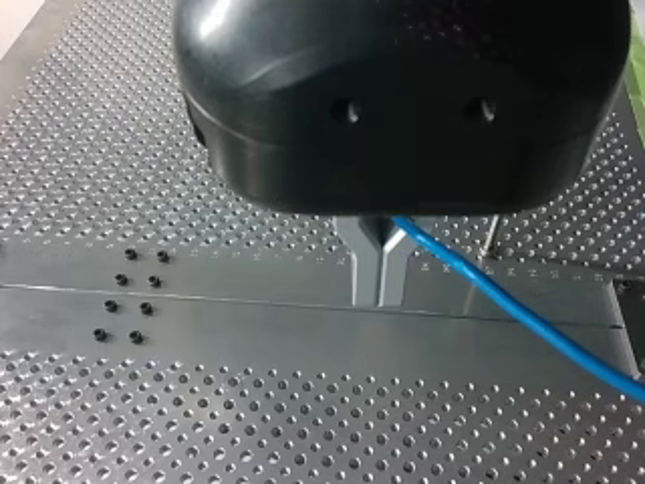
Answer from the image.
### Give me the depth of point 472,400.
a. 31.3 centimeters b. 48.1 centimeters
b

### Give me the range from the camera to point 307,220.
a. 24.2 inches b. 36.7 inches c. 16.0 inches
a

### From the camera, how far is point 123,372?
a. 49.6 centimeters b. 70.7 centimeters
a

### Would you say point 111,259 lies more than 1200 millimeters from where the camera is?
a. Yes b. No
b

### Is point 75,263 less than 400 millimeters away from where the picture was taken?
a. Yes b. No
b

